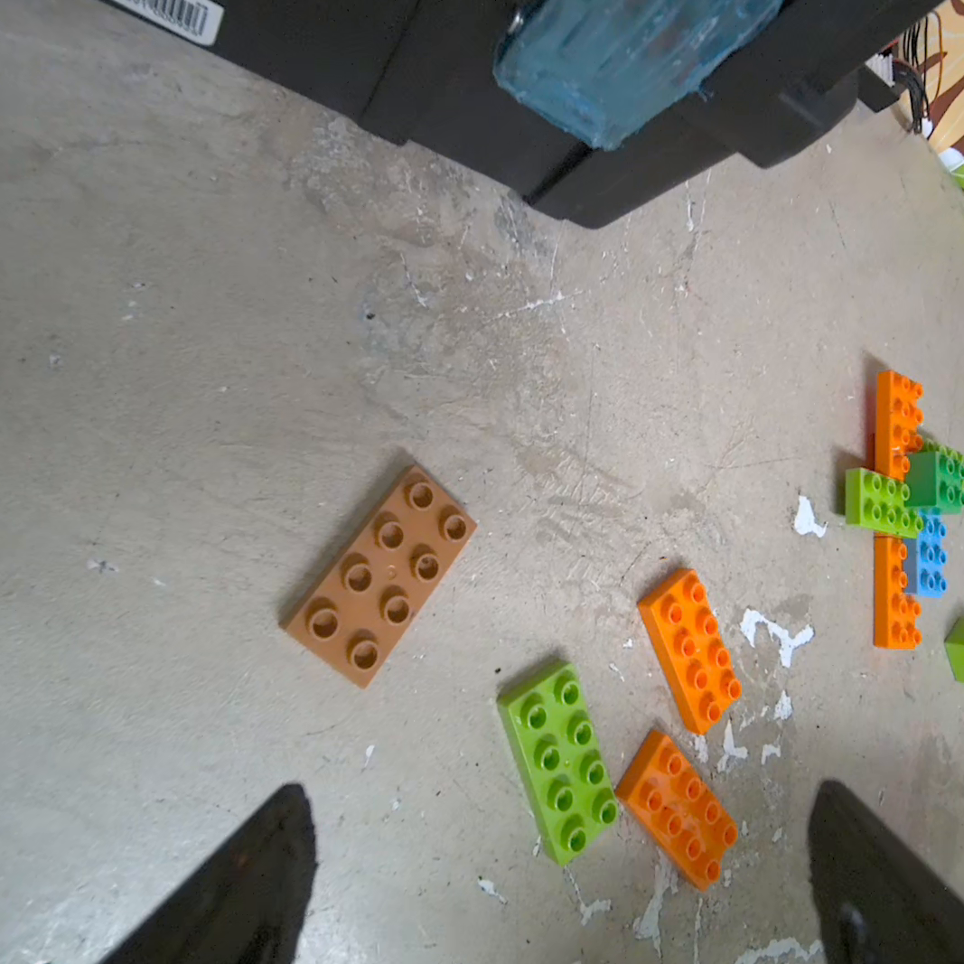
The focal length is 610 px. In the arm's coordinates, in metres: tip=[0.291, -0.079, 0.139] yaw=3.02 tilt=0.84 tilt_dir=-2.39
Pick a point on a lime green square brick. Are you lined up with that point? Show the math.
Lime green square brick: pixel (879, 509)
Where the gripper would land, going straight down: (339, 689)
Error right in the picture ≈ 0.293 m
Error up in the picture ≈ 0.067 m
Picture right, in the arm's axes = (cos(yaw), sin(yaw)) = (cos(3.02), sin(3.02)) = (-0.993, 0.121)
Picture up, in the arm's axes = (-sin(yaw), cos(yaw)) = (-0.121, -0.993)
Move = error right × picture right + error up × picture up = 0.293 × (-0.993, 0.121) + 0.067 × (-0.121, -0.993) = (-0.299, -0.031) m
Target = tip + move = (0.291, -0.079) + (-0.299, -0.031) = (-0.008, -0.110) m
Length of the move = √((-0.299)² + (-0.031)²) = 0.301 m
Lined up (within 0.02 m)? 0.301 ≥ 0.02, so no
